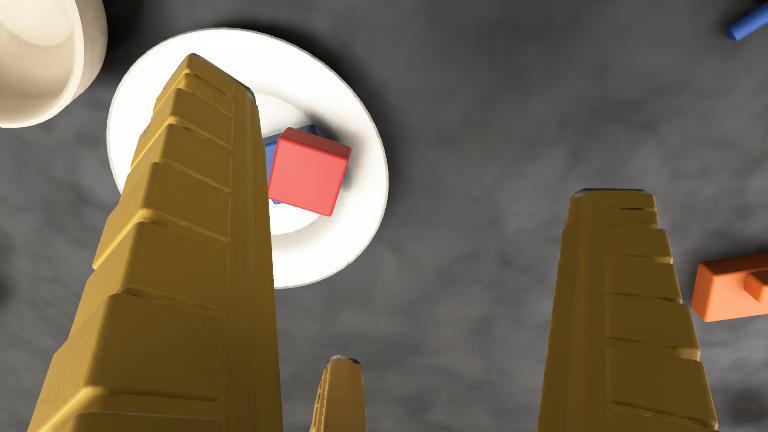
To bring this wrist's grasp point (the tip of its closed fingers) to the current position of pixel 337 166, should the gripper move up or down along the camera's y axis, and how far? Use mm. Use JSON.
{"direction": "up", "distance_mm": 32}

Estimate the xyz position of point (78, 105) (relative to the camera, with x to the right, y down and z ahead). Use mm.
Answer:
(-168, -61, 215)

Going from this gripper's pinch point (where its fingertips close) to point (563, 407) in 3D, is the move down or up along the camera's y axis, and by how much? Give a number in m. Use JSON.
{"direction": "down", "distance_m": 0.023}

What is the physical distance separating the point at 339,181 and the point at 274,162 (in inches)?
1.24

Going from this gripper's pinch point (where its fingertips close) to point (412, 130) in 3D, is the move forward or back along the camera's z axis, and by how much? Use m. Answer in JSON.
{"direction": "forward", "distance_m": 0.080}

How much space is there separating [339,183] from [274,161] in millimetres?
32

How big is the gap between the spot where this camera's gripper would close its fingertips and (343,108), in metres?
0.09

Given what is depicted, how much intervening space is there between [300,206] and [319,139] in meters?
0.03

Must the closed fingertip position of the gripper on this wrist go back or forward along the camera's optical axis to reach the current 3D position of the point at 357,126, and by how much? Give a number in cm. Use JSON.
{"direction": "forward", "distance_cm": 6.1}

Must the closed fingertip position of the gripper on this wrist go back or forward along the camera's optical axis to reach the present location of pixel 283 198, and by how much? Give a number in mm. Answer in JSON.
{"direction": "forward", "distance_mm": 57}

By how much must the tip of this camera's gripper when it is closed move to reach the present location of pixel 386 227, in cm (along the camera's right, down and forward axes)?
(0.0, -0.1, 11.1)

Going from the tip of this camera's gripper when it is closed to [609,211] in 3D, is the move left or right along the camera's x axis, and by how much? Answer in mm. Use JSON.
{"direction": "right", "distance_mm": 60}

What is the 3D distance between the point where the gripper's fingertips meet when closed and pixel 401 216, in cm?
10.8

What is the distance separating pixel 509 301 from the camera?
0.27 meters

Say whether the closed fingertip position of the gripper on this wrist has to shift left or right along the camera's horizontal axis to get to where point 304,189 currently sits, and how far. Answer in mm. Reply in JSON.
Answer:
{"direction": "left", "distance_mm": 40}

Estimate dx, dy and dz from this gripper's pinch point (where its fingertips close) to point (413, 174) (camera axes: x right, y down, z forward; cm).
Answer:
(1.6, -3.3, 9.3)

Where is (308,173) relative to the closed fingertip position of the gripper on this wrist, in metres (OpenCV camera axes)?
(-0.037, -0.029, 0.050)

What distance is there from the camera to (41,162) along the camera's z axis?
0.23 m

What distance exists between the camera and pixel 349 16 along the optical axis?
0.620 feet

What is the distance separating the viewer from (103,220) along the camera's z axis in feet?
0.82
